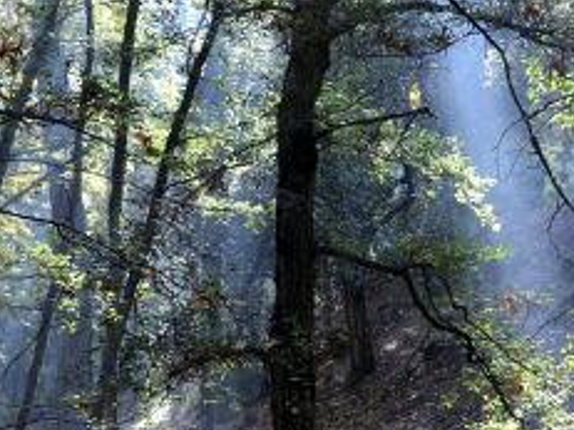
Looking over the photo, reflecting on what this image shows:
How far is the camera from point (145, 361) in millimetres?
9955

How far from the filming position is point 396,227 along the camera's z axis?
2124 cm

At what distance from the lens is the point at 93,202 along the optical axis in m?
32.8

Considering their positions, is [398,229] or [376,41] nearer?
[376,41]

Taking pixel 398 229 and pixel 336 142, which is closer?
pixel 336 142

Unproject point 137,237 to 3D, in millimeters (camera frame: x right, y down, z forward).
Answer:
(-1000, 154, 8695)

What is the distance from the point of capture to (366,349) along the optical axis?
2462 centimetres

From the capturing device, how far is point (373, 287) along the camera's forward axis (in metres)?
24.7

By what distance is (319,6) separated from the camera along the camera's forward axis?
9490mm

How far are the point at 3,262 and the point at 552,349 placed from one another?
53.7 ft

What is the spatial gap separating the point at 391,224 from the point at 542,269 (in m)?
10.5

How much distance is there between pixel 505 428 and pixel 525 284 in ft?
68.3

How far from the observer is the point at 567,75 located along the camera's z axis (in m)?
9.43

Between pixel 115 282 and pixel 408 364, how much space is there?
53.6 ft

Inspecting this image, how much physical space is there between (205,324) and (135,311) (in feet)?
1.99

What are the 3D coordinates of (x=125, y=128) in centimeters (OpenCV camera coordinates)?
(-100, -54, 805)

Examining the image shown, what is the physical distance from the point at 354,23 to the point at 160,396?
3246 mm

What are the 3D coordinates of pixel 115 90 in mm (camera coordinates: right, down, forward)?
(-1010, -730, 7693)

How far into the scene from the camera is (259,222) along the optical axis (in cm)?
1382

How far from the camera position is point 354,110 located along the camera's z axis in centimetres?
1148
